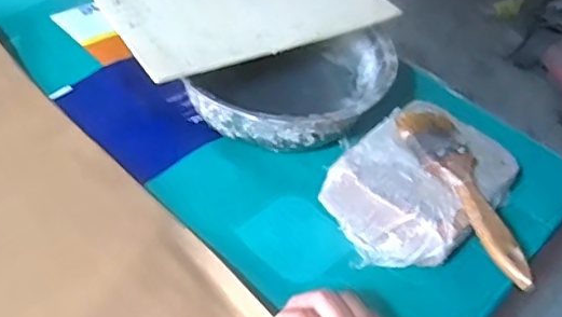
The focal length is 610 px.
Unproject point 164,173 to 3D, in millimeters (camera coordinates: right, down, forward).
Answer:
(-110, 14, 569)

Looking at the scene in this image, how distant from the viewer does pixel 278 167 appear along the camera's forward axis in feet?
1.930

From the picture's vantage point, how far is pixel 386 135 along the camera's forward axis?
0.552 metres

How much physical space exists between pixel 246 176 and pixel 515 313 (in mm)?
848

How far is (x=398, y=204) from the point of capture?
0.503m

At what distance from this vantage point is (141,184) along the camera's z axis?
21.70 inches

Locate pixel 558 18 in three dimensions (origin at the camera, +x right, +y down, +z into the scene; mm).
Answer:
(855, -435, 1959)

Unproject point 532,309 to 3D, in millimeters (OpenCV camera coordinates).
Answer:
(481, 291, 1235)

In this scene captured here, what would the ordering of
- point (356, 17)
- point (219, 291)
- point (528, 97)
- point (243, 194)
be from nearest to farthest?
point (219, 291), point (243, 194), point (356, 17), point (528, 97)

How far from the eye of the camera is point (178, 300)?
47.4 centimetres

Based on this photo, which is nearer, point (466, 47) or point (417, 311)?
point (417, 311)

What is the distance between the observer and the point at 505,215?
1.927 feet

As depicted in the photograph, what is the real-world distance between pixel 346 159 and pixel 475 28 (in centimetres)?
159.5

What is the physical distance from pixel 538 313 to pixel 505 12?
112.2cm

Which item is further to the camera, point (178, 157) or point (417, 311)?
point (178, 157)

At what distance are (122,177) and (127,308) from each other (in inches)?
5.43

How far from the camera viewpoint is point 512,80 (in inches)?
73.20

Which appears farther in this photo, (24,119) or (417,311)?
(24,119)

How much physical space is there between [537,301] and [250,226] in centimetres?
89.9

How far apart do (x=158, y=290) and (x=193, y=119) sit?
0.202 meters

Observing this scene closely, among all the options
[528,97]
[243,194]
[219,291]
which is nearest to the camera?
[219,291]

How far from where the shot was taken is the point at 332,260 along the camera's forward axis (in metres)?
0.526

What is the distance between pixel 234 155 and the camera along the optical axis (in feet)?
1.944
